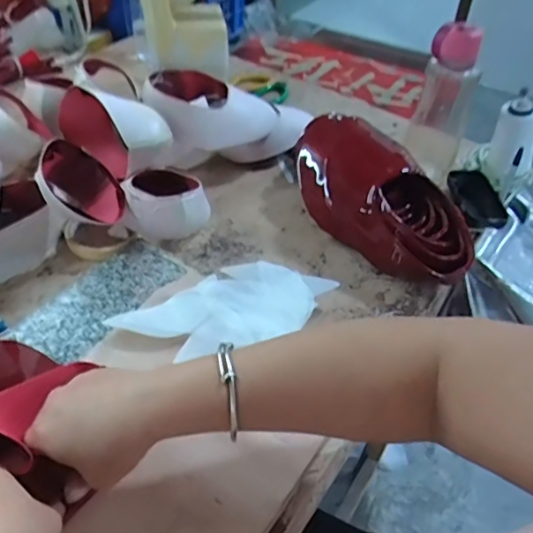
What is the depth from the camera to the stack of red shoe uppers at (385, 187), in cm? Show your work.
Opposite edges: (298, 141), (471, 265)
True size parallel to the image plane ≈ 26.0 cm
Size in the image = √((471 - 298)² + (265 - 141)²) = 213 px
Focal length ≈ 520 px
Distance = focal length × true size / size in the image = 520 × 26.0 / 213 = 63.5 cm
